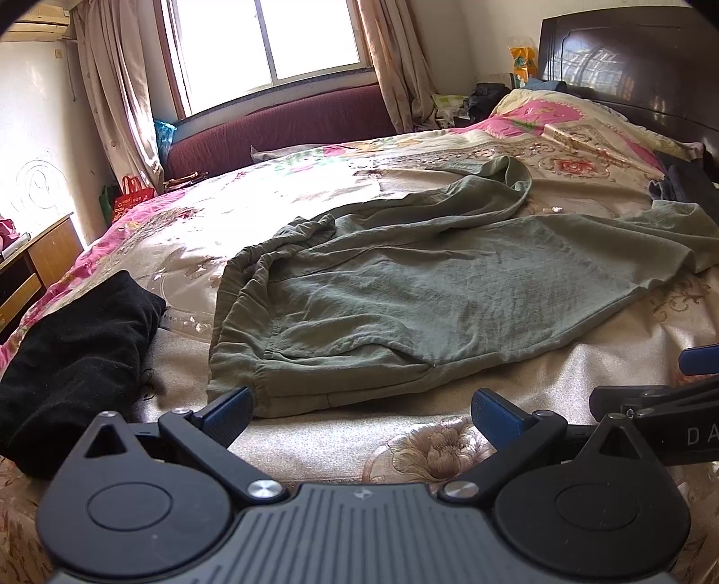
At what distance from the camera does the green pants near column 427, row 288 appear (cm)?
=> 28.6
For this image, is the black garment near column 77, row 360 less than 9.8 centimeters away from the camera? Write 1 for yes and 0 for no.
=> 0
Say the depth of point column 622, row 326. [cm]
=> 22.1
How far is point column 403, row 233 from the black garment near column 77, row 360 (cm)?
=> 38.0
